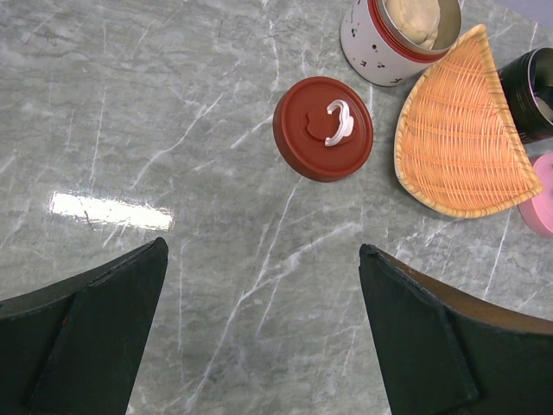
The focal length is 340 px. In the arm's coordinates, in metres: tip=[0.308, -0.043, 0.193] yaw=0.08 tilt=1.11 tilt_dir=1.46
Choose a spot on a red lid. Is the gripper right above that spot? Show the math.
Red lid: pixel (302, 121)
Spot straight below the gripper: (200, 262)
Offset right in the picture ≈ 0.094 m
Offset up in the picture ≈ 0.149 m
Picture right, in the arm's axes = (cos(yaw), sin(yaw)) = (cos(0.08), sin(0.08)) = (0.997, 0.080)
Picture up, in the arm's axes = (-sin(yaw), cos(yaw)) = (-0.080, 0.997)
Move = offset right * picture right + offset up * picture up = 0.094 * (0.997, 0.080) + 0.149 * (-0.080, 0.997) = (0.082, 0.156) m
Goal = tip + move = (0.308, -0.043) + (0.082, 0.156) = (0.390, 0.113) m
Length of the move = sqrt(0.082^2 + 0.156^2) = 0.176 m
Lined up (within 0.02 m)? 0.176 >= 0.02, so no
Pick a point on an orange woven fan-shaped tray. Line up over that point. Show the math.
Orange woven fan-shaped tray: pixel (461, 159)
Spot straight below the gripper: (200, 262)
Offset right in the picture ≈ 0.328 m
Offset up in the picture ≈ 0.142 m
Picture right, in the arm's axes = (cos(yaw), sin(yaw)) = (cos(0.08), sin(0.08)) = (0.997, 0.080)
Picture up, in the arm's axes = (-sin(yaw), cos(yaw)) = (-0.080, 0.997)
Move = offset right * picture right + offset up * picture up = 0.328 * (0.997, 0.080) + 0.142 * (-0.080, 0.997) = (0.316, 0.168) m
Goal = tip + move = (0.308, -0.043) + (0.316, 0.168) = (0.624, 0.125) m
Length of the move = sqrt(0.316^2 + 0.168^2) = 0.358 m
Already lined up (within 0.02 m)? 0.358 >= 0.02, so no
